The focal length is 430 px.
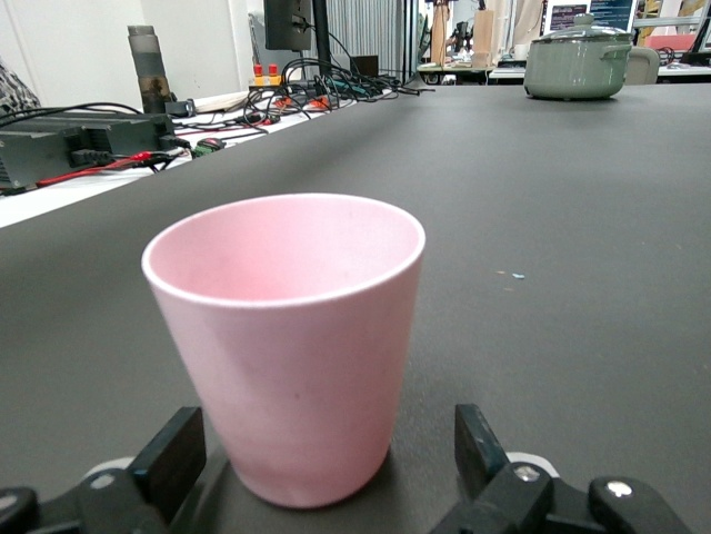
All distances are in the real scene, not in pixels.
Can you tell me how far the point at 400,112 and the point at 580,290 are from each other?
2.747 feet

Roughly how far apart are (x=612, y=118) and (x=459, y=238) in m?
0.698

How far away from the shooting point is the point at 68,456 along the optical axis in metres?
0.155

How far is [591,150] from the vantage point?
1.888 feet

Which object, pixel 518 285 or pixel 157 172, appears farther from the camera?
pixel 157 172

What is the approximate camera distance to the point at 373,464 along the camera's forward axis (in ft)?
0.454

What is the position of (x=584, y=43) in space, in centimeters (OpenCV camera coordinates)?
(53.9, -54.3, 101.7)

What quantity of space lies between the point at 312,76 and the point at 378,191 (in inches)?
44.05

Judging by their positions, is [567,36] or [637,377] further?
[567,36]

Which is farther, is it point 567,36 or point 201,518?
point 567,36

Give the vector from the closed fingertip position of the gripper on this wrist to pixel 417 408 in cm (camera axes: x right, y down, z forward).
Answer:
(3.3, -0.8, 0.6)

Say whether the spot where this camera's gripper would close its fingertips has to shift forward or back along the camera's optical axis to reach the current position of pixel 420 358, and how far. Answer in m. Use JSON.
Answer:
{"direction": "forward", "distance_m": 0.033}

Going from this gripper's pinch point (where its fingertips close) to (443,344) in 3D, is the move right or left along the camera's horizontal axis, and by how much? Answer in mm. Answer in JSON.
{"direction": "right", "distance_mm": 51}

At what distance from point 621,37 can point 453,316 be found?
114.0 cm

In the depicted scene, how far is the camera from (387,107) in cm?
109.5

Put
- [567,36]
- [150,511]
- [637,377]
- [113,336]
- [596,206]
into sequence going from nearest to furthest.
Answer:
[150,511] → [637,377] → [113,336] → [596,206] → [567,36]

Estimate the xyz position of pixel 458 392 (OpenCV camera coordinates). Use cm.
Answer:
(4.1, 5.0, 17.8)

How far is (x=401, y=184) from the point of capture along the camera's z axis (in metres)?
0.457

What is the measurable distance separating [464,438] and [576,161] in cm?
48.5

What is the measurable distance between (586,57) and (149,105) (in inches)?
44.16

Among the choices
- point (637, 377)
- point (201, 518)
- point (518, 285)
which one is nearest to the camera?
point (201, 518)

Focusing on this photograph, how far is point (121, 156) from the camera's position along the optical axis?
0.580m

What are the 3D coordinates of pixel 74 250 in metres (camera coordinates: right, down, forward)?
(-0.218, -0.016, 0.327)

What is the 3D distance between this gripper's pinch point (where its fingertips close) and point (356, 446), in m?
0.042

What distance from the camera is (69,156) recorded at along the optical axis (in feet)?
1.820

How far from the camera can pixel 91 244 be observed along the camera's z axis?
1.108 feet

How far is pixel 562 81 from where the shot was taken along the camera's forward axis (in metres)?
1.070
